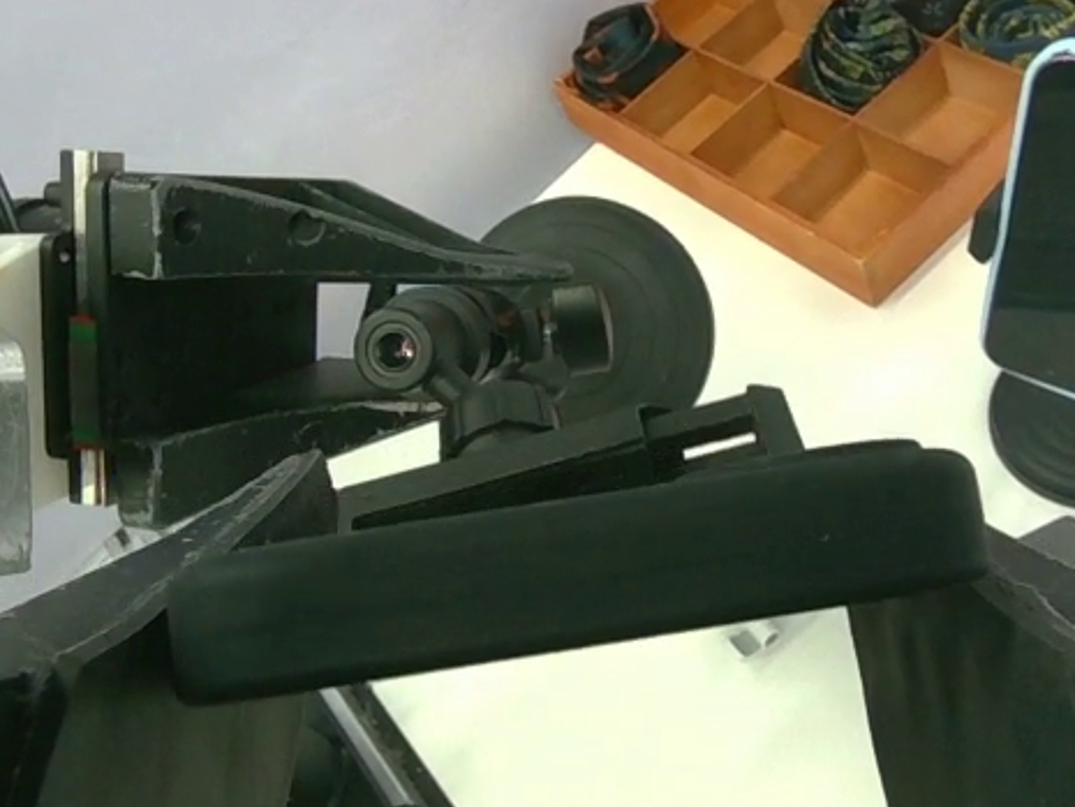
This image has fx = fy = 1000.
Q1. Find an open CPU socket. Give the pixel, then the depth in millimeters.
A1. not in view

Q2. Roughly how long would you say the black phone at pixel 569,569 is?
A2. about 71 mm

